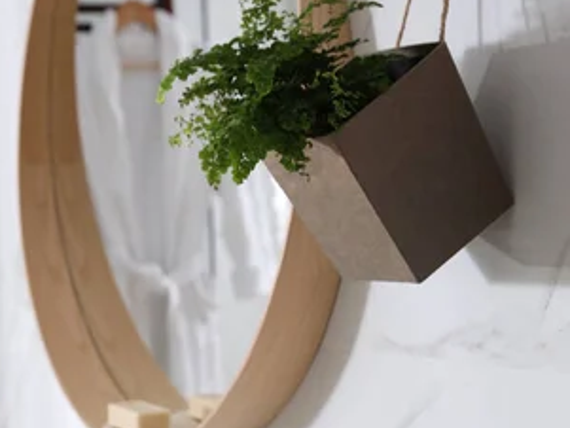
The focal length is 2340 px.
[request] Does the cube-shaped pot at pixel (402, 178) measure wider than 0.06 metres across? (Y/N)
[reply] Y
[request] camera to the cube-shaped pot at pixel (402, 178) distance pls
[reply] 1.85 metres
